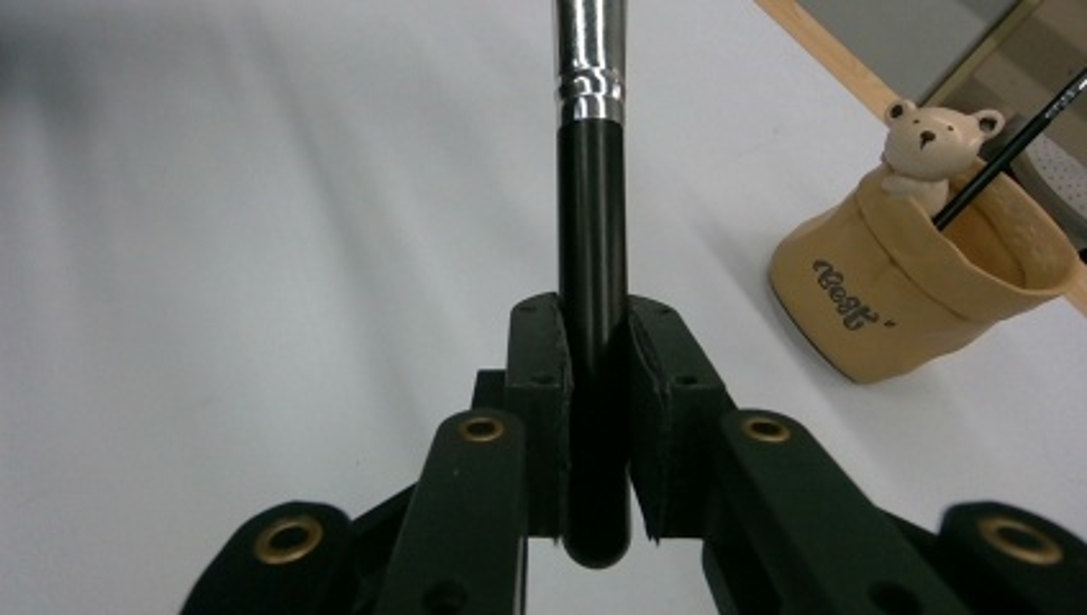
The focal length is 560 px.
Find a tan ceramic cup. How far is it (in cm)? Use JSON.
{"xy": [893, 288], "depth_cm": 21.1}
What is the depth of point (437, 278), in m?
0.225
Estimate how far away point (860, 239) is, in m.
0.219
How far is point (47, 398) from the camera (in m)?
0.167
